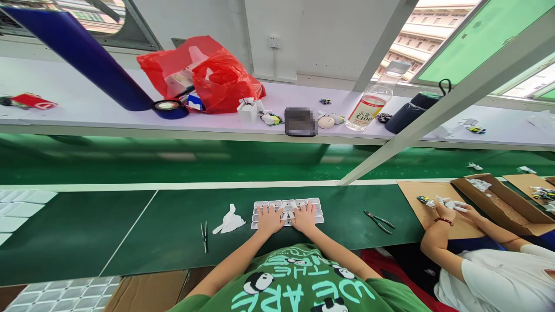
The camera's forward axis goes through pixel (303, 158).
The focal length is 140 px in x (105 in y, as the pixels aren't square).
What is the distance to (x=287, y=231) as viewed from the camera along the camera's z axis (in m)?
0.56

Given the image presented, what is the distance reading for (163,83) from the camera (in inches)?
12.31

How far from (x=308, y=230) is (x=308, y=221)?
1.68 inches

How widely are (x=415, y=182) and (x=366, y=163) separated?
583 mm

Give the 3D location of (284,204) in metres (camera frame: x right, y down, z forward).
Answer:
(-0.081, 0.265, 0.585)

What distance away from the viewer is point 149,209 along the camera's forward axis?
1.853 ft

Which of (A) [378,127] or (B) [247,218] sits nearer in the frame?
(A) [378,127]

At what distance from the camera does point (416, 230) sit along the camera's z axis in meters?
0.65

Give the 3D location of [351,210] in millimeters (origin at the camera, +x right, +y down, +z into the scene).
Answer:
(241, 344, 672)

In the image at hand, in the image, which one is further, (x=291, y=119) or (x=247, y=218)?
(x=247, y=218)

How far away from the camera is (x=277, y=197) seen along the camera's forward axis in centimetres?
65.2

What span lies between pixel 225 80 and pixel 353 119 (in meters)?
0.33

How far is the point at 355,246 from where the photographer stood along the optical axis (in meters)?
0.55

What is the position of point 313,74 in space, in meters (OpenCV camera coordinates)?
(0.136, -1.433, 1.745)

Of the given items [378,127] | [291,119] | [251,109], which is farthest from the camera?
[378,127]

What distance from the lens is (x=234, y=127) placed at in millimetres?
342

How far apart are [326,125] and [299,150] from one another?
597 millimetres

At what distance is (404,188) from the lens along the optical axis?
808 millimetres

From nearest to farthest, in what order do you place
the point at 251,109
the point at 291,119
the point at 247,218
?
the point at 251,109, the point at 291,119, the point at 247,218

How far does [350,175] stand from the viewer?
2.128 ft

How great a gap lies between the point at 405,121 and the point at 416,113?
0.111 ft

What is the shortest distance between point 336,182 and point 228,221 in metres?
0.56
